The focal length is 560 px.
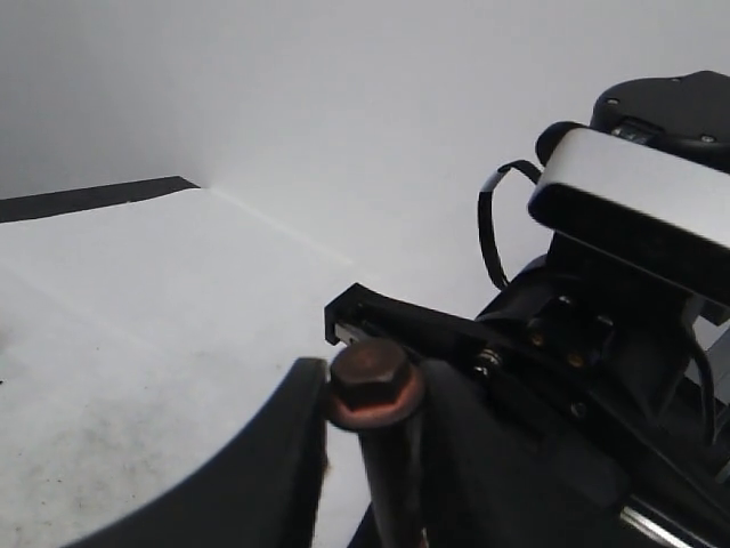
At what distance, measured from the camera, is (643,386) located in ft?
0.58

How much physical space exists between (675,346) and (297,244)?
666 millimetres

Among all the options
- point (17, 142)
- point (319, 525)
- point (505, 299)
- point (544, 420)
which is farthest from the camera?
point (17, 142)

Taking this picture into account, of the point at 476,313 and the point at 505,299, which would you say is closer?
the point at 505,299

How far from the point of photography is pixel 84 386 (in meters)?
0.44

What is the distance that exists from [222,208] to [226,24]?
25.8cm

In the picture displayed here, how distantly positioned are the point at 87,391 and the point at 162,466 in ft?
0.30

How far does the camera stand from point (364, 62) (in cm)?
71.4

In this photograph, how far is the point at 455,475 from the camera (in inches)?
3.16

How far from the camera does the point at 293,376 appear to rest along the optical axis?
0.345ft

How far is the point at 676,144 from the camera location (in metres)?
0.16

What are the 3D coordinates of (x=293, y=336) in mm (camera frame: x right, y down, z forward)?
(-77, 93, 601)

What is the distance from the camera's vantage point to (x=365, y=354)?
10.3 centimetres

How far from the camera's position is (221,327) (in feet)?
1.88

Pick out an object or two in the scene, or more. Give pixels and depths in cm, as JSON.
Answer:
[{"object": "copper bolt", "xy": [370, 384], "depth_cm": 9.8}]

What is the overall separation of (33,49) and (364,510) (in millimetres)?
892

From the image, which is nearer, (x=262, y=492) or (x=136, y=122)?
(x=262, y=492)

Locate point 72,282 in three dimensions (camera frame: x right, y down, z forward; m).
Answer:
(-0.286, 0.032, 0.554)
